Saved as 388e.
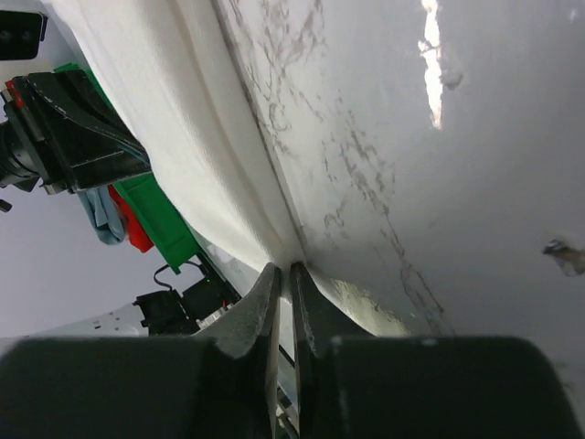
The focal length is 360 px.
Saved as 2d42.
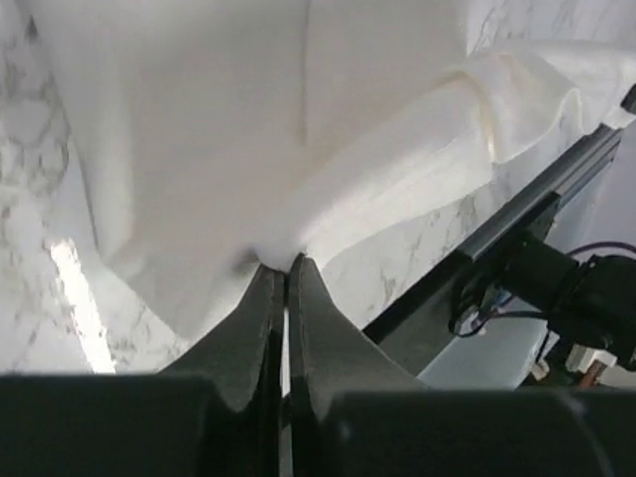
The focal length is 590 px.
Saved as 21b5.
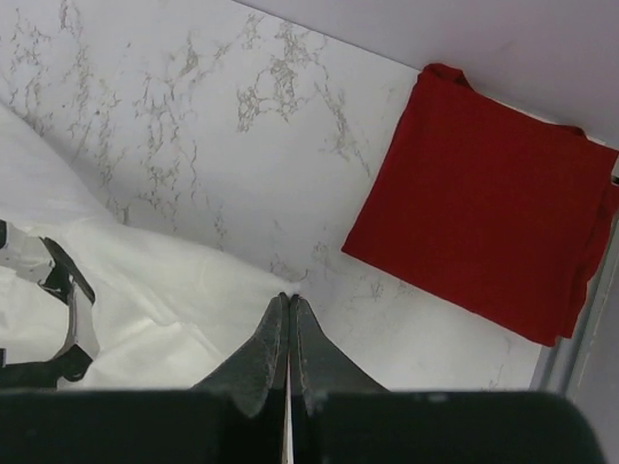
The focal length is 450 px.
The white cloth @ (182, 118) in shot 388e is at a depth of 11 cm.
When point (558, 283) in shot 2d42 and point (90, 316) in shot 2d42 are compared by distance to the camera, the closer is point (90, 316) in shot 2d42.
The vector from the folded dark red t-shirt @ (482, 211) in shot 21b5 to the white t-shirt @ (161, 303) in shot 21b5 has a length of 31 cm.
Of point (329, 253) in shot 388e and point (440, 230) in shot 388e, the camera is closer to point (440, 230) in shot 388e.
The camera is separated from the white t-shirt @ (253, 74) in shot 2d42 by 23 cm.
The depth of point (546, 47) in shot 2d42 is 22 cm.
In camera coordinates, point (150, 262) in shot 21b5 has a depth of 30 cm.
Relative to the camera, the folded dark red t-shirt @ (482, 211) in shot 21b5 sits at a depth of 44 cm.
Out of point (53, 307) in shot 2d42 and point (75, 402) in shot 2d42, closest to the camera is point (75, 402) in shot 2d42.
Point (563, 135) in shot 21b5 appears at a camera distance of 45 cm.
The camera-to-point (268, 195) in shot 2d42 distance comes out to 26 cm.
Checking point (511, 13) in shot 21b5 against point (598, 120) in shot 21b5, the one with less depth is point (511, 13) in shot 21b5.
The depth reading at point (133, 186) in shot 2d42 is 21 cm.
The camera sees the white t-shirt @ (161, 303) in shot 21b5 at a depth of 32 cm.
